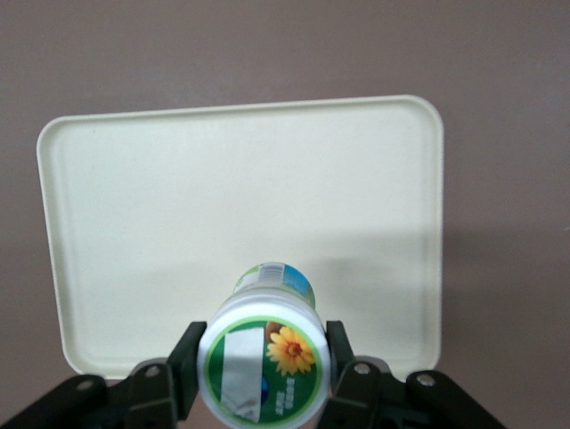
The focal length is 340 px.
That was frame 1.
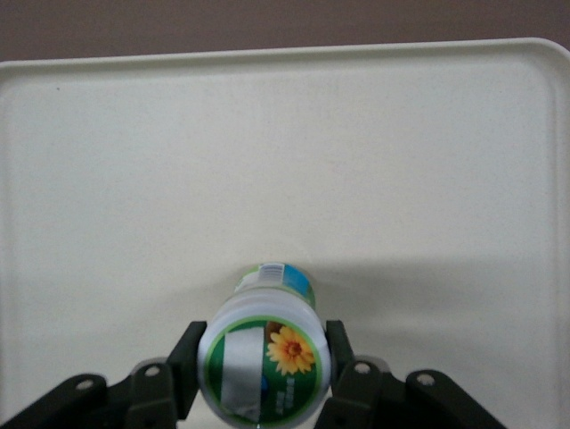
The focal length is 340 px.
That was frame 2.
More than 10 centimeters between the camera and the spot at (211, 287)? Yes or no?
Yes

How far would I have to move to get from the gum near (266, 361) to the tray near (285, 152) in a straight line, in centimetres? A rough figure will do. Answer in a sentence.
distance from the gum near (266, 361) to the tray near (285, 152) is roughly 13 centimeters

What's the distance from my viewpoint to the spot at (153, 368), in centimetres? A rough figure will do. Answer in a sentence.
From the lens, the spot at (153, 368) is about 11 centimeters away.

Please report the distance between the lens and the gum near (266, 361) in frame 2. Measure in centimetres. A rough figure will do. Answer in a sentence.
The scene depth at the gum near (266, 361) in frame 2 is 13 centimeters.

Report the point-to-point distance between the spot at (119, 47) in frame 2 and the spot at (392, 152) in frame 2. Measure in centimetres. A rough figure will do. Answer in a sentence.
Between the spot at (119, 47) in frame 2 and the spot at (392, 152) in frame 2, the distance is 19 centimeters.

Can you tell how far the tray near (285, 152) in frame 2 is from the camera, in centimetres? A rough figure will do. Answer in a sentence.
The z-distance from the camera to the tray near (285, 152) in frame 2 is 22 centimeters.

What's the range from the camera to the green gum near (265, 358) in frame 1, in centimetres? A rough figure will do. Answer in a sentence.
Relative to the camera, the green gum near (265, 358) in frame 1 sits at a depth of 13 centimeters.

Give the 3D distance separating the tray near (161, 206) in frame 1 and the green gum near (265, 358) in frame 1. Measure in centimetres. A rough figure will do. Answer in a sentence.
The 3D distance between the tray near (161, 206) in frame 1 and the green gum near (265, 358) in frame 1 comes to 25 centimeters.

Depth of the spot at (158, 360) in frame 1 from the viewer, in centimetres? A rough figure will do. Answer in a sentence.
Along the camera's viewing axis, the spot at (158, 360) in frame 1 is 11 centimeters out.

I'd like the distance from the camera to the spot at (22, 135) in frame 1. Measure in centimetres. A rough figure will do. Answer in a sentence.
The depth of the spot at (22, 135) in frame 1 is 34 centimeters.

